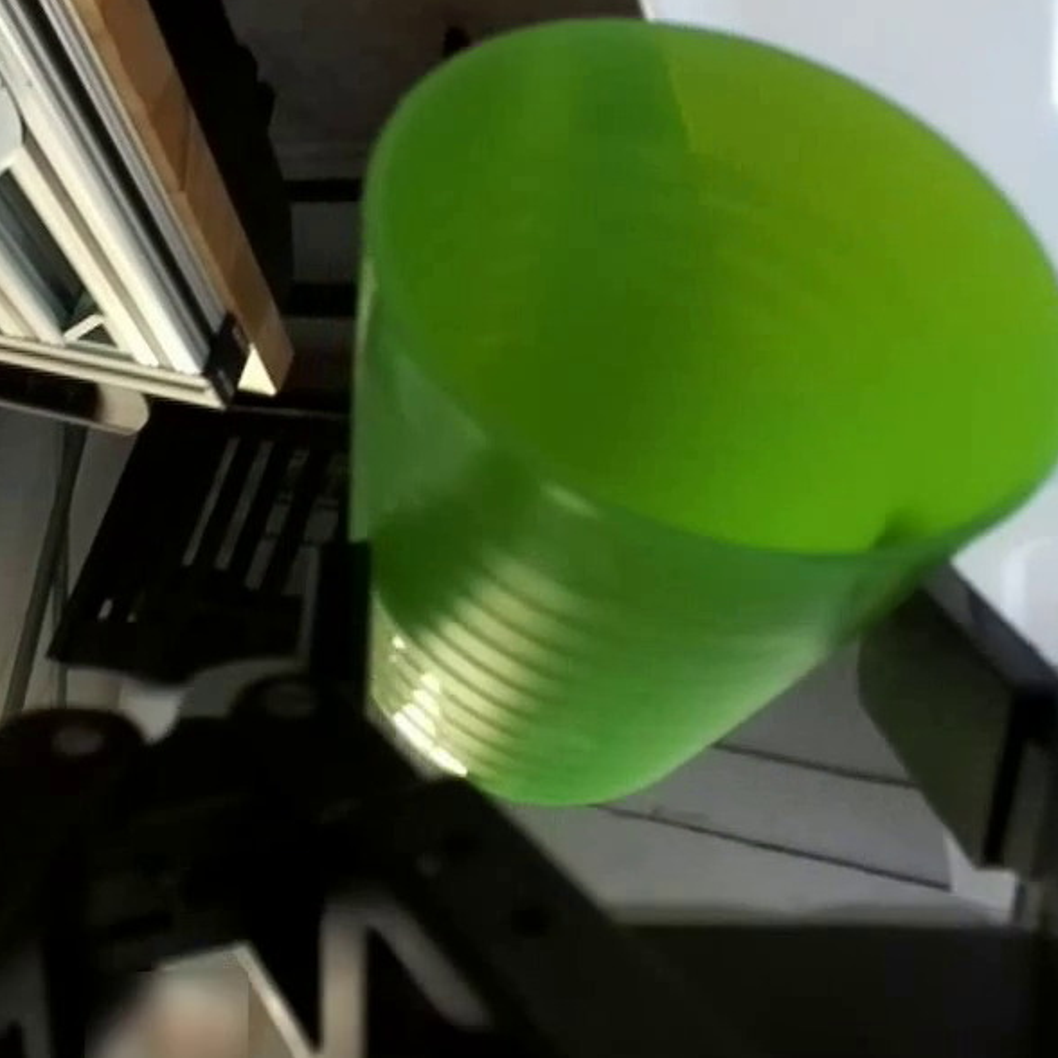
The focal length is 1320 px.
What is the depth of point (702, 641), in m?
0.127
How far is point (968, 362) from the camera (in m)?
0.147
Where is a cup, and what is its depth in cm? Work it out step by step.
Location: (709, 303)
Endpoints: (700, 751), (732, 34)
Span in the image = sqrt((732 - 700)**2 + (751 - 34)**2) = 718 px
Physical span ~ 8.4 cm
Depth = focal length * physical span / span in the image = 1320 * 8.4 / 718 = 15.4 cm
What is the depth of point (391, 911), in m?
0.090
